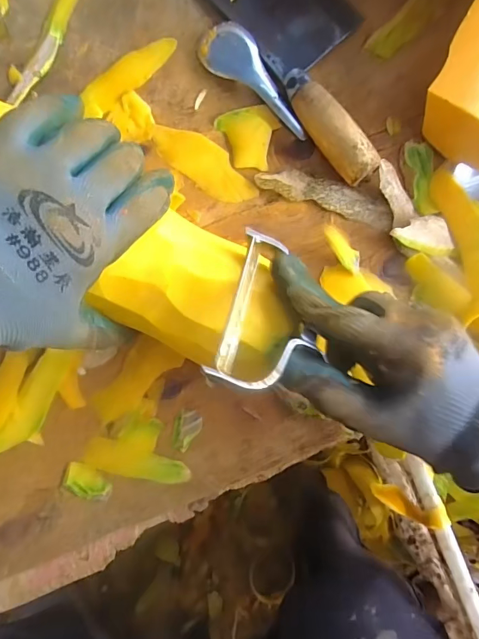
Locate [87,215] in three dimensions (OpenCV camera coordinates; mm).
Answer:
(-77, -53, 218)

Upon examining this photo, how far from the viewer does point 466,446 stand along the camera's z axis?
0.221 meters

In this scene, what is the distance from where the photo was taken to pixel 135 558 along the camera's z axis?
0.658m

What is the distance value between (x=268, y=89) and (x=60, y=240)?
8.70 inches

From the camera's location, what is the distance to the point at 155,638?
63.8 cm

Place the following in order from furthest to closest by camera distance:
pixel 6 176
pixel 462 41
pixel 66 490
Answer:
1. pixel 66 490
2. pixel 462 41
3. pixel 6 176

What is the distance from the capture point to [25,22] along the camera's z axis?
350 mm

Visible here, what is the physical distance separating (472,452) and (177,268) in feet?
0.619

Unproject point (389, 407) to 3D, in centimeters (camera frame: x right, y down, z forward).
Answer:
(8.0, 4.7, 22.6)

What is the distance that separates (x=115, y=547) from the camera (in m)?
0.336

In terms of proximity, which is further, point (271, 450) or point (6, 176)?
point (271, 450)

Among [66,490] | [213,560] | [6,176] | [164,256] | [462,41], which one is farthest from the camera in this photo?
[213,560]

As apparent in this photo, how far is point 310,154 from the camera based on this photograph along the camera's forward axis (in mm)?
346

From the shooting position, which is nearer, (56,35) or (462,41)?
(462,41)

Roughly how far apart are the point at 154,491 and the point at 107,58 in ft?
1.152

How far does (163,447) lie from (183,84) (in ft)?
0.961

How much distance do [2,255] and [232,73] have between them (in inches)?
9.53

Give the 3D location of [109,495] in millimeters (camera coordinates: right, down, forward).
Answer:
(-102, 138, 333)

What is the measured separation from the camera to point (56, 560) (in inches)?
13.08

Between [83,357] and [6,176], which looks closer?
[6,176]

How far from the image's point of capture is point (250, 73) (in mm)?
338

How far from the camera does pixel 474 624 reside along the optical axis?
1.220 feet

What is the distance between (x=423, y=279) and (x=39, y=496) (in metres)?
0.344
